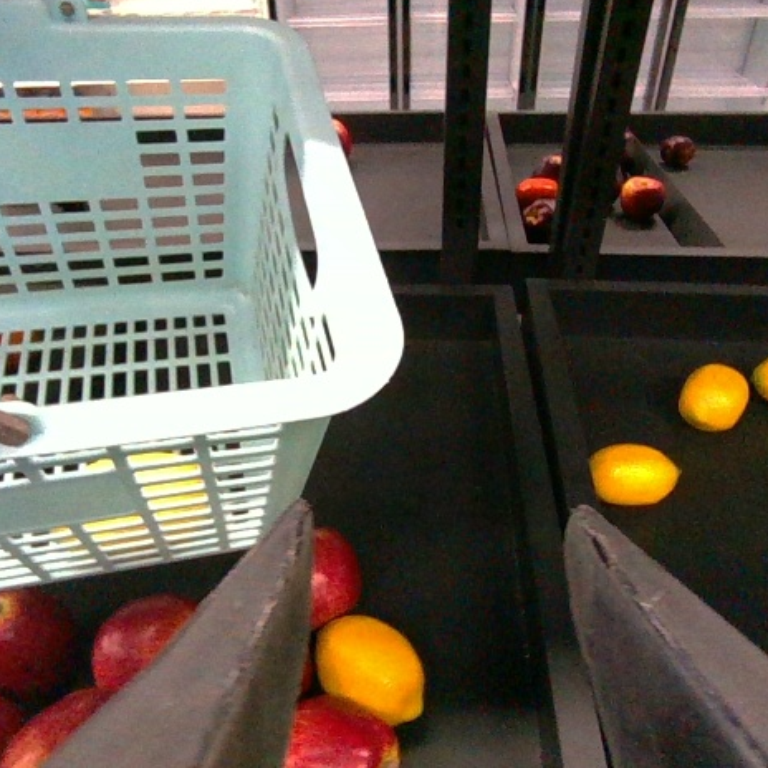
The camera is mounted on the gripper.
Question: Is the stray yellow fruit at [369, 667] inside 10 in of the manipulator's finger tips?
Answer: No.

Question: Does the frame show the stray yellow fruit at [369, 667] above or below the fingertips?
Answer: Below.

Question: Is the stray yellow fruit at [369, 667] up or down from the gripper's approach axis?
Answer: Down.

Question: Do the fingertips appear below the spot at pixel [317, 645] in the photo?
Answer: No.

